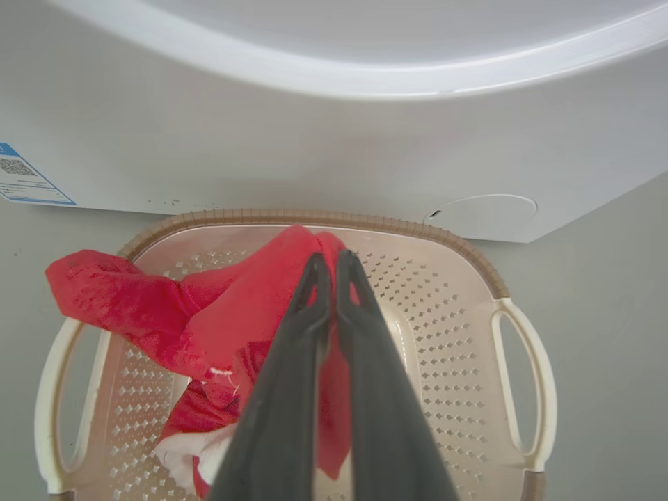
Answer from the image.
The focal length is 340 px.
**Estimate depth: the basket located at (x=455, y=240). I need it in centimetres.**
28.3

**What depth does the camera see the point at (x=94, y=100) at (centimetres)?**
22.6

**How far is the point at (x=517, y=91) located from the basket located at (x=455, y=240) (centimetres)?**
12.0

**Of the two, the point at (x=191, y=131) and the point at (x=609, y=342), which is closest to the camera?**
point at (x=191, y=131)

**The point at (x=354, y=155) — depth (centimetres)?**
27.2

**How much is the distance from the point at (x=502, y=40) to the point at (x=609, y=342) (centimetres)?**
43.7

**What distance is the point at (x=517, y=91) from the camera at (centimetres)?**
20.4

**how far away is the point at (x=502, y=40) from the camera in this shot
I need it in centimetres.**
19.1

